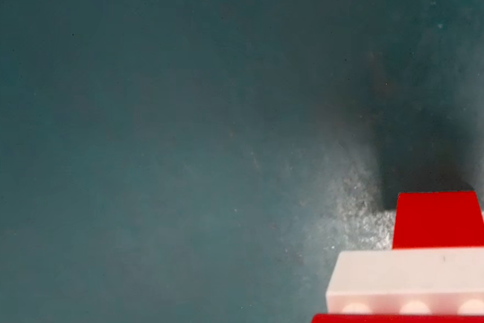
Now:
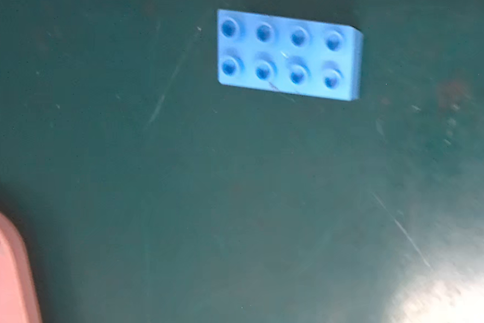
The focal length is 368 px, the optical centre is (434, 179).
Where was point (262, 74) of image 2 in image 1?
out of view
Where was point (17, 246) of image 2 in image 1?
out of view
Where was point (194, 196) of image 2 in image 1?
out of view
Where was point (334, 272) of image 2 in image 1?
out of view
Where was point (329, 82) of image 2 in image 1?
out of view
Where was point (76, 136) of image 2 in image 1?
out of view
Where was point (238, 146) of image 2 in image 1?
out of view
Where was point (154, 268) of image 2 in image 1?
out of view
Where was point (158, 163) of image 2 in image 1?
out of view
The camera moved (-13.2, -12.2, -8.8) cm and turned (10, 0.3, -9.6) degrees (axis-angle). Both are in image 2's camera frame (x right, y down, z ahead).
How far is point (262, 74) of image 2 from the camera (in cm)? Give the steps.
Match in image 1: out of view, so can't triangulate
Estimated depth: about 17.7 cm
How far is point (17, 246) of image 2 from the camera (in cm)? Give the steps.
Match in image 1: out of view, so can't triangulate
Estimated depth: about 21.1 cm
